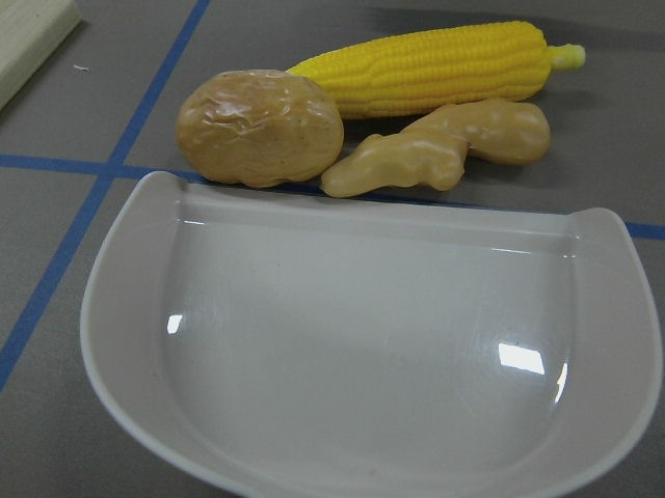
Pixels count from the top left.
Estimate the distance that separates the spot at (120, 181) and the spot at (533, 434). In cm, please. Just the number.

25.3

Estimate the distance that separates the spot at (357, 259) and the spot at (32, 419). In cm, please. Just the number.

16.3

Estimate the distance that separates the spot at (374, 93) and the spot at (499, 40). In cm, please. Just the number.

8.0

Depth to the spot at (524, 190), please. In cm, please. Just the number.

27.8

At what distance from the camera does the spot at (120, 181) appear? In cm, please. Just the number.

28.3

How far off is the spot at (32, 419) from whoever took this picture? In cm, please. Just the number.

20.6

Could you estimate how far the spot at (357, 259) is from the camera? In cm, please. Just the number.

24.9

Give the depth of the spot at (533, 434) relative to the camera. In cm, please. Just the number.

20.1

